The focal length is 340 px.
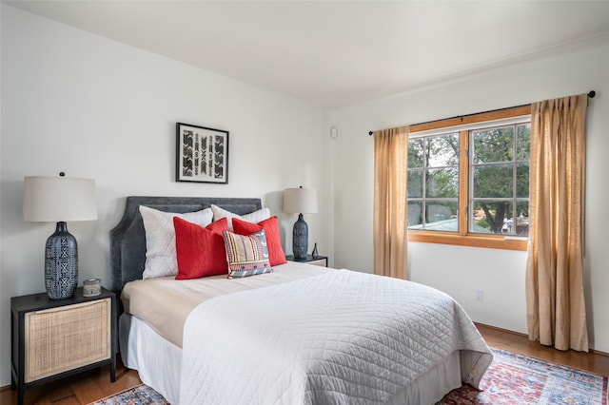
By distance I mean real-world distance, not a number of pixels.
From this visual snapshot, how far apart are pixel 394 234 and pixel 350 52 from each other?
2.00 meters

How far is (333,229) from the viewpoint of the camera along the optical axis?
466 centimetres

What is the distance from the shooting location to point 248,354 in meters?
1.45

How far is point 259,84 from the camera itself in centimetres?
374

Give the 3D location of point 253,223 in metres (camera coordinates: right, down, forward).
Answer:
(-0.46, 0.20, 3.12)

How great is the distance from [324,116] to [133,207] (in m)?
2.81

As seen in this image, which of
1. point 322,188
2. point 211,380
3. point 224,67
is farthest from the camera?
point 322,188

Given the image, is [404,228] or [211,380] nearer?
[211,380]

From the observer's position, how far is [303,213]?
13.4ft

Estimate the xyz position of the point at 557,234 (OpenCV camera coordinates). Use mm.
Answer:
(2116, 267, 2865)

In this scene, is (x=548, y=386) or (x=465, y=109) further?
(x=465, y=109)

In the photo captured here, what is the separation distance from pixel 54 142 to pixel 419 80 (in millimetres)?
3297

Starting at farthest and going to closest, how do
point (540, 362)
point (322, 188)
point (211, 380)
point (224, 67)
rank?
point (322, 188) → point (224, 67) → point (540, 362) → point (211, 380)

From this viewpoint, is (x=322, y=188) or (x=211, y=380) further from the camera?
(x=322, y=188)

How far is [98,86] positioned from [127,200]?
909mm

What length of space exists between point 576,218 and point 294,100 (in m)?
3.10

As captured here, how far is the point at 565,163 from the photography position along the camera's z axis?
9.30 feet

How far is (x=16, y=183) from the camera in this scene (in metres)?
2.29

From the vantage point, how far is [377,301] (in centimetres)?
194

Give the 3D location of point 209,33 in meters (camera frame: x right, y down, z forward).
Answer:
(-0.73, -1.30, 2.63)

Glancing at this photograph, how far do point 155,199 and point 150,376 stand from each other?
1.38m

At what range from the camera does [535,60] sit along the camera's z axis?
3031 millimetres

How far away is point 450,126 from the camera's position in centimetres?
357
